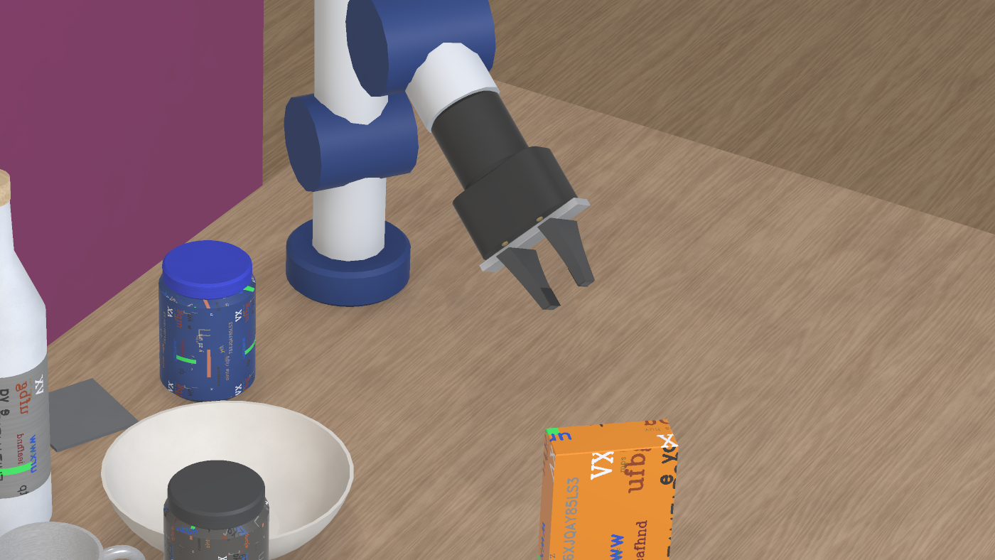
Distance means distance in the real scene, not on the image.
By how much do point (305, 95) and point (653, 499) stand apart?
1.854ft

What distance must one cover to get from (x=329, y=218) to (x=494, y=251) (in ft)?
1.254

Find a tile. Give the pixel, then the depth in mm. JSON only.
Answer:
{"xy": [84, 415], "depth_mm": 2800}

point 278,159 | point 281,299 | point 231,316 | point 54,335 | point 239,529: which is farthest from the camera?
point 278,159

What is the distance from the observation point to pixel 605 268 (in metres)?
3.038

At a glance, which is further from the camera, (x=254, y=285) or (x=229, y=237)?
(x=229, y=237)

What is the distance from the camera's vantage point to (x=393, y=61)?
259.6 centimetres

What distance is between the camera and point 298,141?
115.09 inches

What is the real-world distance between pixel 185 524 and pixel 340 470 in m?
0.228

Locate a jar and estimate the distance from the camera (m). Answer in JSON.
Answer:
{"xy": [207, 321], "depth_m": 2.780}

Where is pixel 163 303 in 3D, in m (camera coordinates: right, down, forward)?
(-0.272, 0.019, 2.795)

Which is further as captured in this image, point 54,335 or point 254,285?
point 54,335

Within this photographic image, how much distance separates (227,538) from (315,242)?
55.3 centimetres

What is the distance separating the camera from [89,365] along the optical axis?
286.9 centimetres

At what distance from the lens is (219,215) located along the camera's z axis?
4.119 metres

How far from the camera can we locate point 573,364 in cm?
290.1

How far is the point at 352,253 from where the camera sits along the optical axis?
2.959 meters

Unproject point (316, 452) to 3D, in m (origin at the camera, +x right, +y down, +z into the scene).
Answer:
(-0.142, 0.136, 2.706)

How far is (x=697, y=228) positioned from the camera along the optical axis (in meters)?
3.104
